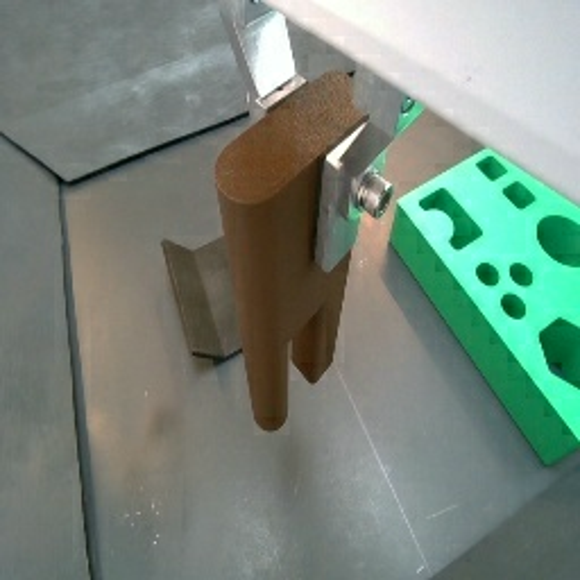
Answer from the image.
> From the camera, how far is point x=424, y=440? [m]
0.32 m
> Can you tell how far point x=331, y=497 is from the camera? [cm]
31 cm
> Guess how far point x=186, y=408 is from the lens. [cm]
35 cm
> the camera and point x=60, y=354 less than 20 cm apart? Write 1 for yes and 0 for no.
0
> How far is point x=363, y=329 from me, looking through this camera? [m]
0.38 m
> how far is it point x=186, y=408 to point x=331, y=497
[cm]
15 cm
